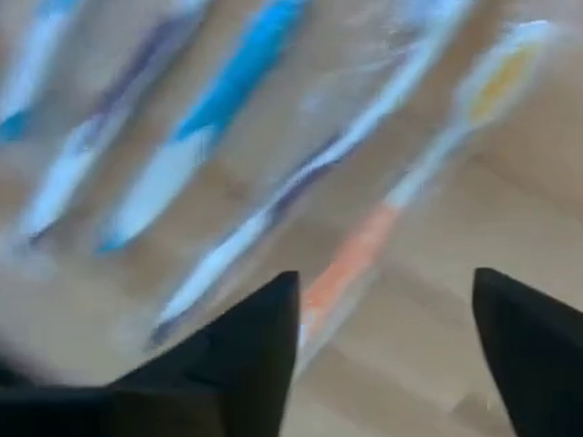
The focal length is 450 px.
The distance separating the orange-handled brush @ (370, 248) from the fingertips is 5.3 cm.
